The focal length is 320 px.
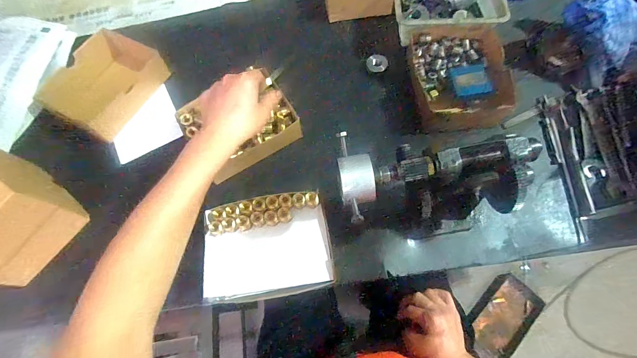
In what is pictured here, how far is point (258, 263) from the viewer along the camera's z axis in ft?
1.332

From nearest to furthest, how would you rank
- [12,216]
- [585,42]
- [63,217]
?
[12,216] → [63,217] → [585,42]

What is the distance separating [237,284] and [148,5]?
1.936 ft

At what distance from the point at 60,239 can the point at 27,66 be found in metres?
0.303

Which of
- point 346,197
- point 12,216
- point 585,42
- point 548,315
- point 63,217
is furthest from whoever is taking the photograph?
point 548,315

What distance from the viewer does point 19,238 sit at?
0.388 metres

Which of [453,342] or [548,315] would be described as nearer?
[453,342]

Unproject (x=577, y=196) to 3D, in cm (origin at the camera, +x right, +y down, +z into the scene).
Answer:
(37.0, 2.5, 45.4)

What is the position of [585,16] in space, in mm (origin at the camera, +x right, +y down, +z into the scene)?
(403, -246, 480)

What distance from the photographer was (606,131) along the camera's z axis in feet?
1.592

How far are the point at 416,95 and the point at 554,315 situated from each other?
2.726ft

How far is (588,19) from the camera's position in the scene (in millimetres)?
477

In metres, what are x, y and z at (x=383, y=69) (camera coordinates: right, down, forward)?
(0.111, -0.187, 0.547)

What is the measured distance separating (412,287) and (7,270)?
562mm

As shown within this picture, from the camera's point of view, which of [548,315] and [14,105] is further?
[548,315]

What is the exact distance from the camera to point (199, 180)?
0.329 m

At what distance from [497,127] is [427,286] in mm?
282

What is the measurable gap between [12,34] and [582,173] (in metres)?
0.931

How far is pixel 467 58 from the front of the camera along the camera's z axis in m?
0.527

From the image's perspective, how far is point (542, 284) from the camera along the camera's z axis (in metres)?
0.950

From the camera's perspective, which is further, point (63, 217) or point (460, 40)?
point (460, 40)

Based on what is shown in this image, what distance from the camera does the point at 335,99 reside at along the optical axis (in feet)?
1.894

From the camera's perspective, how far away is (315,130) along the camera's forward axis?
0.577 meters
